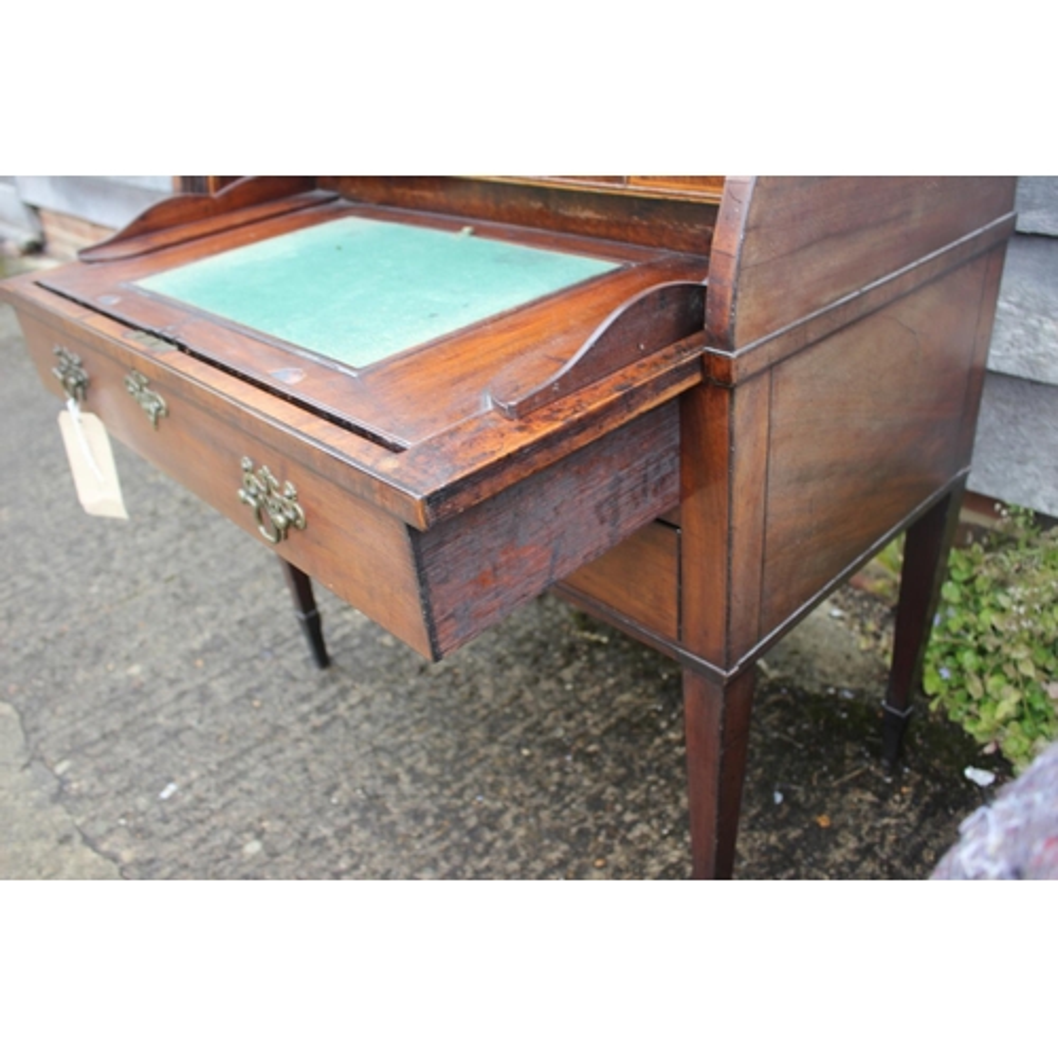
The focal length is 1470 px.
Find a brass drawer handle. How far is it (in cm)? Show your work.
Location: (271, 502)
Endpoints: (244, 455), (288, 532)
Size in pixels = √((288 - 244)² + (532 - 455)²) = 89 px
Physical size ≈ 8.0 cm
Depth = focal length · physical size / size in pixels = 1470 · 8.0 / 89 = 132.1 cm
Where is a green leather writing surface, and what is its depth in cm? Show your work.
Location: (369, 286)
Endpoints: (140, 286), (618, 265)
Size in pixels = √((618 - 140)² + (286 - 265)²) = 478 px
Physical size ≈ 48.8 cm
Depth = focal length · physical size / size in pixels = 1470 · 48.8 / 478 = 150.1 cm
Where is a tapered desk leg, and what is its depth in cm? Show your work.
Location: (917, 612)
Endpoints: (885, 760), (959, 485)
Size in pixels = √((959 - 885)² + (760 - 485)²) = 285 px
Physical size ≈ 34.7 cm
Depth = focal length · physical size / size in pixels = 1470 · 34.7 / 285 = 179.0 cm
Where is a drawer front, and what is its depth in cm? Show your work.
Location: (219, 475)
Endpoints: (24, 314), (430, 652)
Size in pixels = √((430 - 24)² + (652 - 314)²) = 528 px
Physical size ≈ 48.0 cm
Depth = focal length · physical size / size in pixels = 1470 · 48.0 / 528 = 133.6 cm
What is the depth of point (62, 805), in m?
2.04
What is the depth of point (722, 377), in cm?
125.6
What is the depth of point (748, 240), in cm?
121.4
